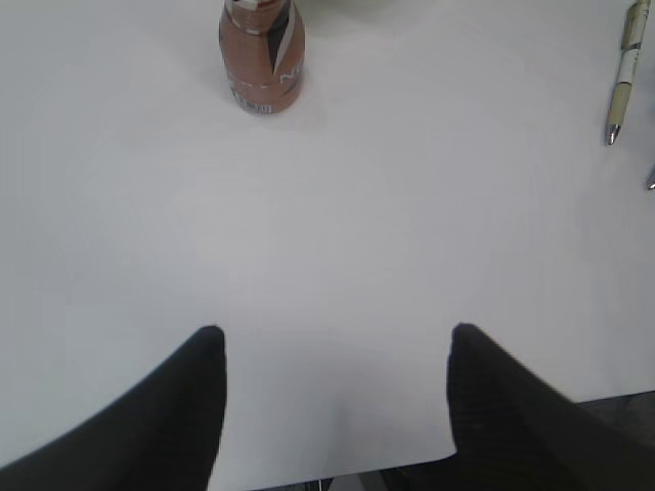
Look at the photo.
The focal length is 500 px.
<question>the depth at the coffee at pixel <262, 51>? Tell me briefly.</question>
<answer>Maybe 12.3 inches.</answer>
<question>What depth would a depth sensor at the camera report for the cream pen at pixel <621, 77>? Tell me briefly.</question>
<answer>I'd estimate 16.9 inches.</answer>
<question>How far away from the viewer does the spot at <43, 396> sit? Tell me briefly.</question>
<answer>The camera is 13.6 inches from the spot at <43, 396>.</answer>
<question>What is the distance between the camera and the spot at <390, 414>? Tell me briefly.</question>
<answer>Maybe 14.4 inches.</answer>
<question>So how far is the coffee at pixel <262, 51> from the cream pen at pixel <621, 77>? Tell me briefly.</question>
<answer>Roughly 12.3 inches in a straight line.</answer>
